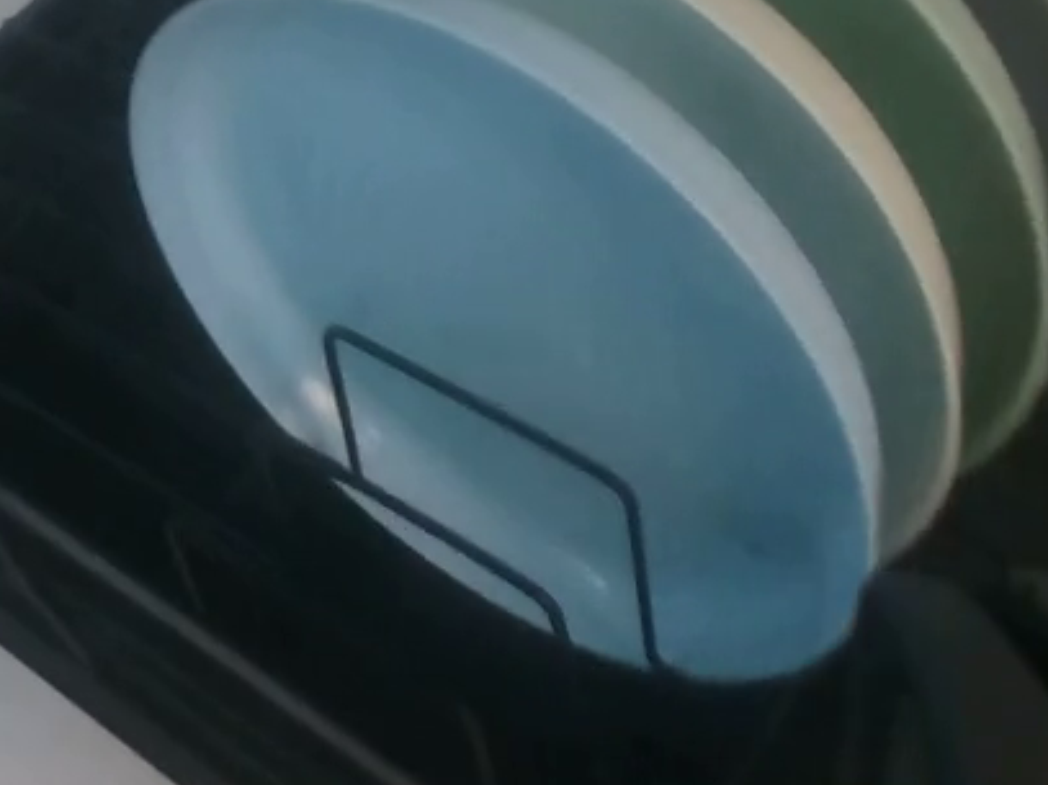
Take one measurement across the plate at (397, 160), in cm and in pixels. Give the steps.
Real span ≈ 18.1 cm
Edge pixels: (161, 34), (874, 560)
Span in the image = √((874 - 161)² + (560 - 34)²) = 886 px
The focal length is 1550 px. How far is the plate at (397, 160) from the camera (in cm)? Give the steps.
Distance = focal length · real span / span in the image = 1550 · 18.1 / 886 = 31.7 cm
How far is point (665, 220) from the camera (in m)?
0.281
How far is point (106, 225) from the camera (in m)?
0.483
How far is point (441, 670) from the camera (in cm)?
38.4
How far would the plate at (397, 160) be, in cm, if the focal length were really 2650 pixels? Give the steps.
Distance = focal length · real span / span in the image = 2650 · 18.1 / 886 = 54.1 cm
